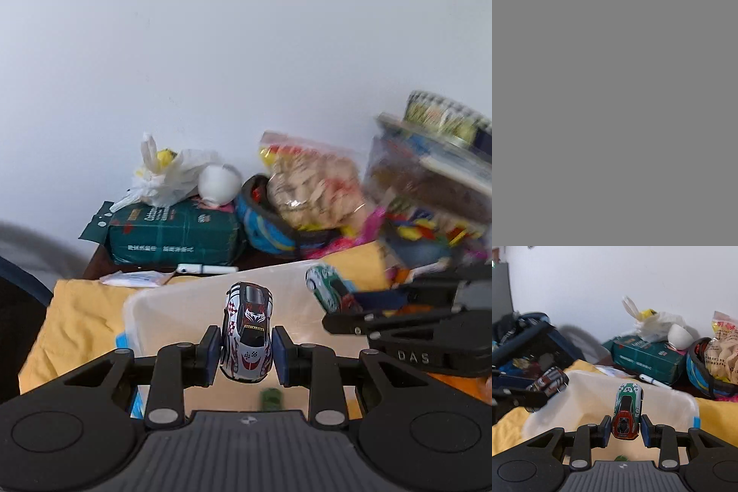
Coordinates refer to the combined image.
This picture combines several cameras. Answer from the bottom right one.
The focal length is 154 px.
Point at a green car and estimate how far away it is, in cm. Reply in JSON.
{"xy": [627, 409], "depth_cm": 12.9}
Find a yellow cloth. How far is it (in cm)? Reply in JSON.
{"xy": [728, 417], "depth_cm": 30.5}
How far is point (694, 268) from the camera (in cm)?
39.2
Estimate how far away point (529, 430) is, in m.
0.21
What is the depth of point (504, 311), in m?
1.55
